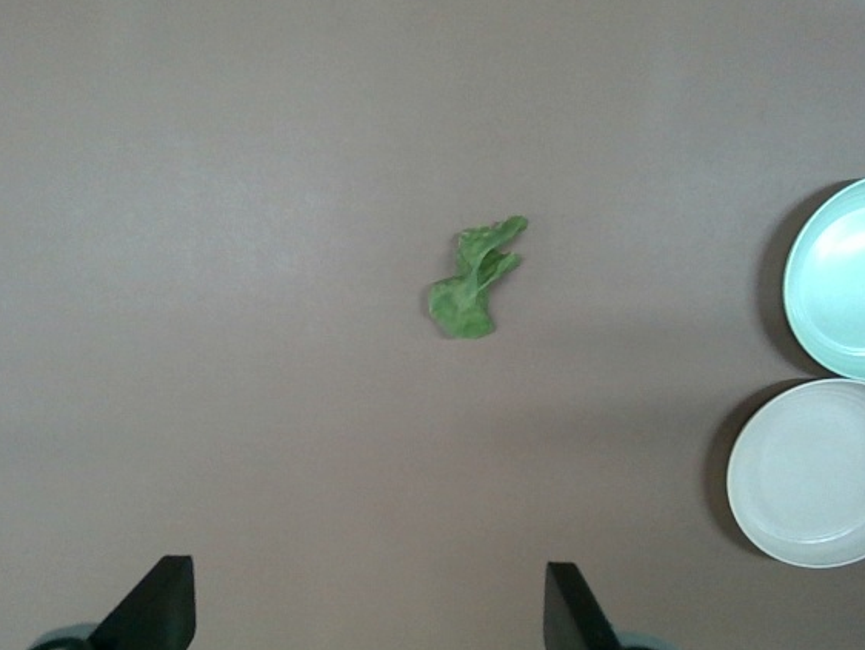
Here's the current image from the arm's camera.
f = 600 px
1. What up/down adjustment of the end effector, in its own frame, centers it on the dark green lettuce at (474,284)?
up 0.104 m
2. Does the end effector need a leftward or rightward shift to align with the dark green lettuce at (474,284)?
right
